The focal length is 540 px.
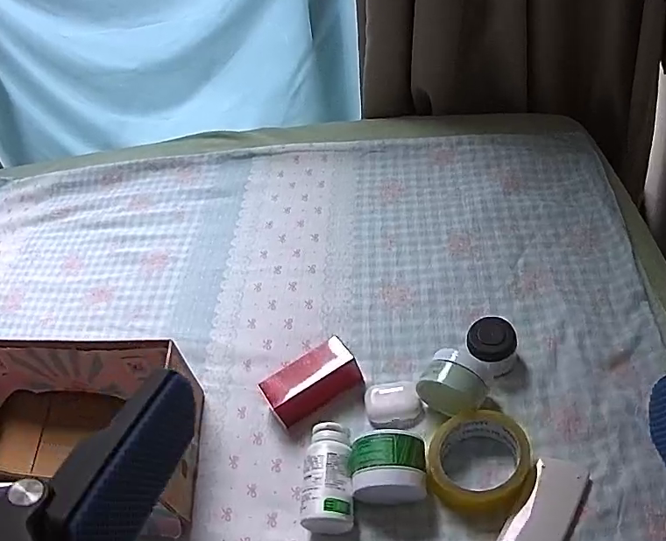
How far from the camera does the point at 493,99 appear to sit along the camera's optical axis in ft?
3.050

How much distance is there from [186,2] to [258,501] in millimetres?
966

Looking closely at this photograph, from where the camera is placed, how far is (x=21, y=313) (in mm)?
761

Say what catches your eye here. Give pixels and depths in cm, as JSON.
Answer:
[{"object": "yellow tape roll", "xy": [481, 461], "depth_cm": 51.6}, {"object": "white remote", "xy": [534, 536], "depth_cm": 43.9}, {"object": "red carton", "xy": [312, 380], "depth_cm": 57.9}, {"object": "open cardboard box", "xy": [69, 413], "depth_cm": 61.1}, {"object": "green-labelled jar", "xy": [389, 466], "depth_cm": 47.6}, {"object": "white pill bottle", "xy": [329, 476], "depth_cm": 48.9}]

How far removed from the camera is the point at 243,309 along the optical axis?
2.334 ft

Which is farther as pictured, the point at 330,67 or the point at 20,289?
the point at 330,67

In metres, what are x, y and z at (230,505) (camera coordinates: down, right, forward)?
(0.244, -0.112, 0.524)

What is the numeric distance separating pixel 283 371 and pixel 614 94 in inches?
28.75

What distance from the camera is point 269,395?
1.903ft

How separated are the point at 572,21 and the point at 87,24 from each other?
102.1cm

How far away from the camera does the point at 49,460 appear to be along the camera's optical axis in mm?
564

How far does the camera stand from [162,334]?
697 mm

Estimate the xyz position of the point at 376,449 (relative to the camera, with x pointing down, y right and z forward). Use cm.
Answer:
(16.9, 3.7, 49.2)

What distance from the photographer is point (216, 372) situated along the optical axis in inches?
25.42

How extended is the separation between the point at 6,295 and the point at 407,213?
673mm

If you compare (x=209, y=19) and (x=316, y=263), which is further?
(x=209, y=19)

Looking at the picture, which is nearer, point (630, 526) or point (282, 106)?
point (630, 526)

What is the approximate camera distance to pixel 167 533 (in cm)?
49.3
